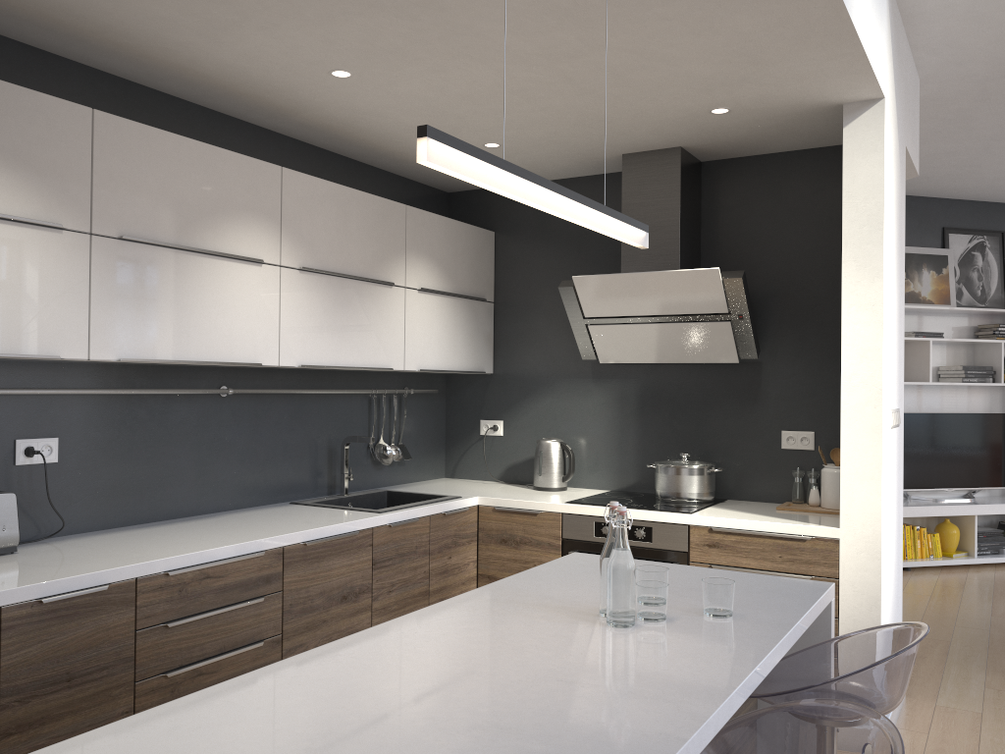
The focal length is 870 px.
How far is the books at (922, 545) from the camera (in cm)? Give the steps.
Opposite edges: (922, 528), (923, 559)
True size: about 23.9 cm
Size in pixels = sqrt((923 - 922)^2 + (559 - 528)^2) = 31 px
Depth = focal length * true size / size in pixels = 870 * 23.9 / 31 = 670.7 cm
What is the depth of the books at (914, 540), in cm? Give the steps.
Opposite edges: (914, 525), (913, 559)
True size: about 26.7 cm
Size in pixels = sqrt((914 - 913)^2 + (559 - 525)^2) = 34 px
Depth = focal length * true size / size in pixels = 870 * 26.7 / 34 = 683.2 cm
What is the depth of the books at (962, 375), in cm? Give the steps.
Opposite edges: (936, 374), (995, 374)
True size: about 48.4 cm
Size in pixels = 995 - 936 = 59 px
Depth = focal length * true size / size in pixels = 870 * 48.4 / 59 = 713.7 cm
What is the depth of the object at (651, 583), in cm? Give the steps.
Opposite edges: (600, 584), (733, 584)
True size: about 30.9 cm
Size in pixels = 733 - 600 = 133 px
Depth = focal length * true size / size in pixels = 870 * 30.9 / 133 = 202.1 cm
